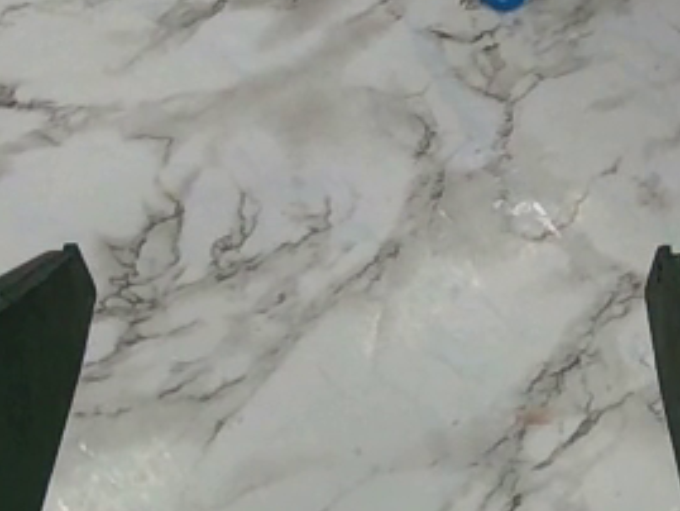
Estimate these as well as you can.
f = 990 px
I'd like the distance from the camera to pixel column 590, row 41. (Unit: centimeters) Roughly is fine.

It's about 42 centimeters away.

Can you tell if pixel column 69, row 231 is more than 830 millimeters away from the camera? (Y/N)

N.

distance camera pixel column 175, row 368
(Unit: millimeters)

Estimated at 357 millimeters.

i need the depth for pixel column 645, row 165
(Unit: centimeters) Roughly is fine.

Somewhere near 40 centimeters.

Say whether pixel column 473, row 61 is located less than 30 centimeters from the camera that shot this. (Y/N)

N.

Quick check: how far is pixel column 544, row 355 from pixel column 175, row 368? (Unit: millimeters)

Around 134 millimeters, point to point.

